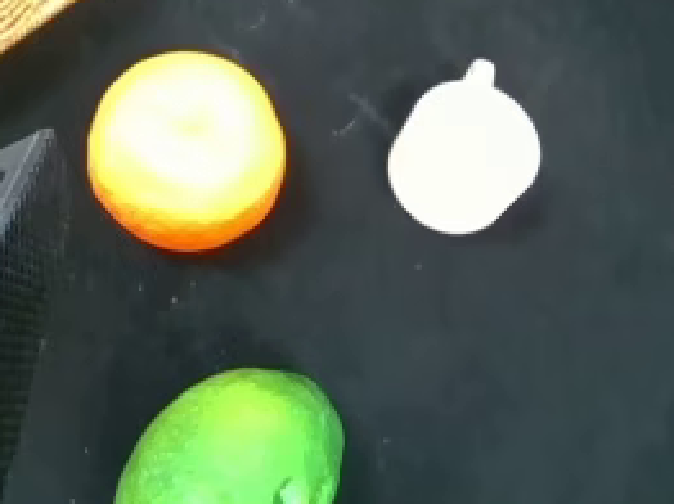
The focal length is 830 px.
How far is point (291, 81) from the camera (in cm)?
37.3
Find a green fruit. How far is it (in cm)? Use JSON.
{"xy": [227, 487], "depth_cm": 23.8}
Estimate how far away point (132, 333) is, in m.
0.310
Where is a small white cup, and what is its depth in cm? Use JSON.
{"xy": [466, 140], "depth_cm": 32.8}
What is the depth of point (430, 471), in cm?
30.4
